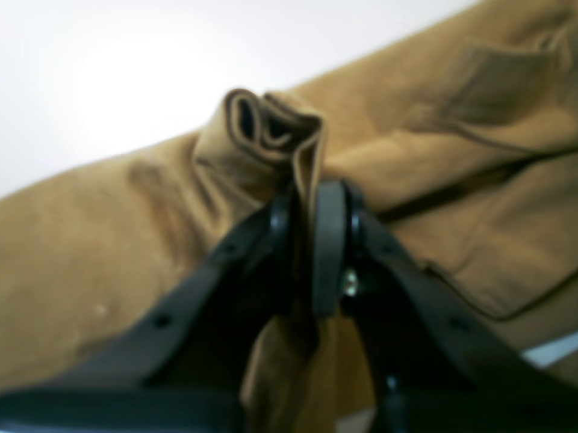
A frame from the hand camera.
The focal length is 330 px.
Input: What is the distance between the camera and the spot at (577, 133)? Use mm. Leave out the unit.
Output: 124
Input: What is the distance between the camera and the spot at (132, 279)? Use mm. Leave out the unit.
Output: 152
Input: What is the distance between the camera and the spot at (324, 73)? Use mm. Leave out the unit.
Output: 163
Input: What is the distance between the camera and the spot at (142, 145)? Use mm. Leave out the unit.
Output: 174
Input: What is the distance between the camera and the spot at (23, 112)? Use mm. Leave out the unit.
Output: 181
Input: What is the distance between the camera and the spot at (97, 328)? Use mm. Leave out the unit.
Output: 152
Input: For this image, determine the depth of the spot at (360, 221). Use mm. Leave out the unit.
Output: 96
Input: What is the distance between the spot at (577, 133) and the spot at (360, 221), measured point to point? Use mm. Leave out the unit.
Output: 106
